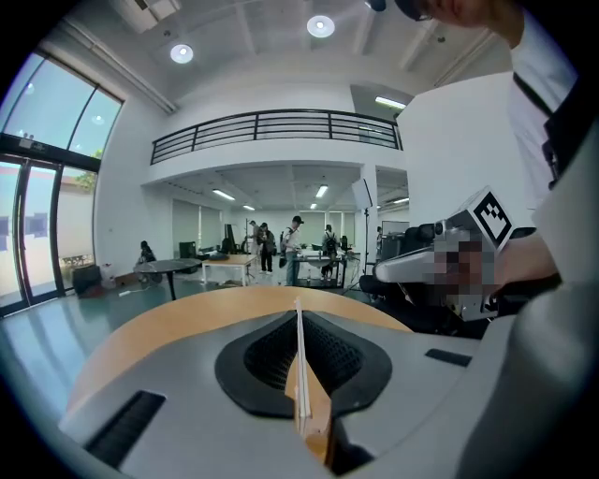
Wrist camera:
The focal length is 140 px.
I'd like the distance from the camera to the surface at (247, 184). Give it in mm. Depth: 3849 mm.
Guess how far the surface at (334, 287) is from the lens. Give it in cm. Somewhere near 257.8 cm.
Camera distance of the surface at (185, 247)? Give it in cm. I'd estimate 362.3 cm.
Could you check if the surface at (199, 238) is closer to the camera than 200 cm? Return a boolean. false
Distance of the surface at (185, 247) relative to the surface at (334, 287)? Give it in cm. Close to 424.4 cm.
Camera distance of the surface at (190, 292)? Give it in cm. I'd estimate 231.9 cm.
